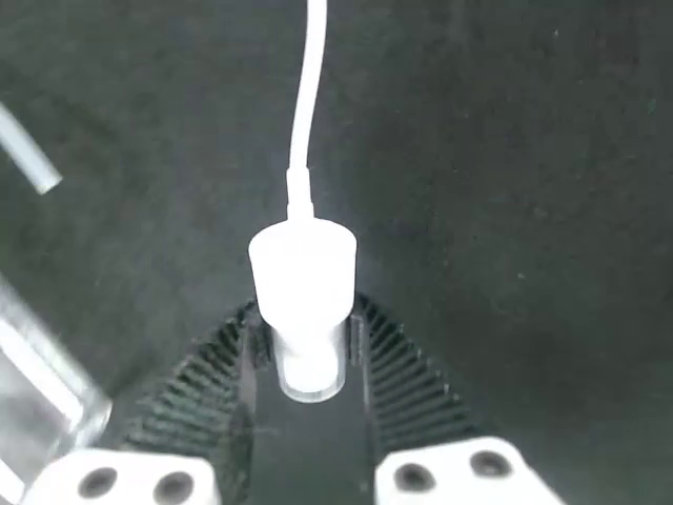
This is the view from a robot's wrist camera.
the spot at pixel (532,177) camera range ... 0.163 metres
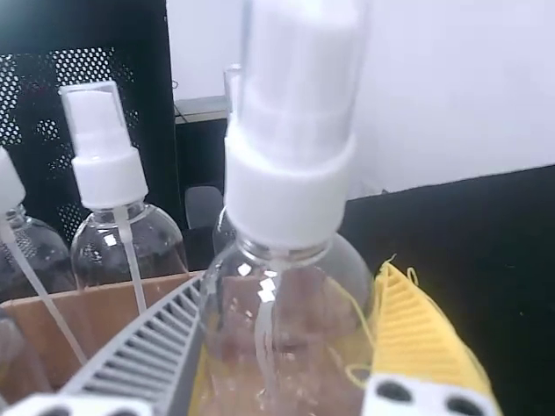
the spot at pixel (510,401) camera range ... 0.198 metres
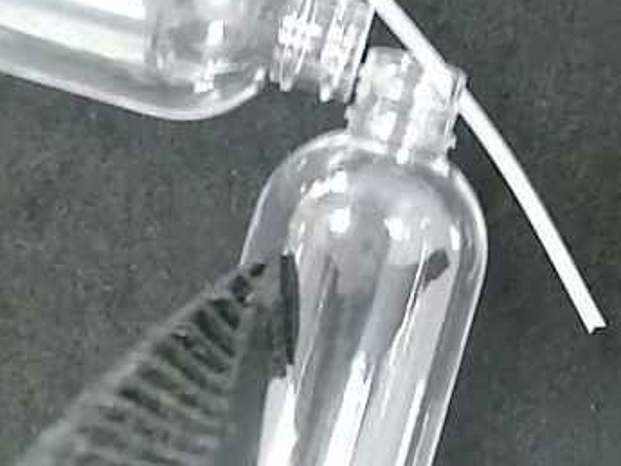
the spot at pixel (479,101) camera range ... 0.168 metres
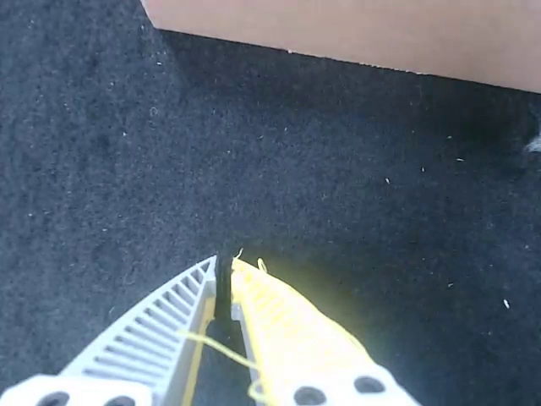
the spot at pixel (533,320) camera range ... 0.142 metres
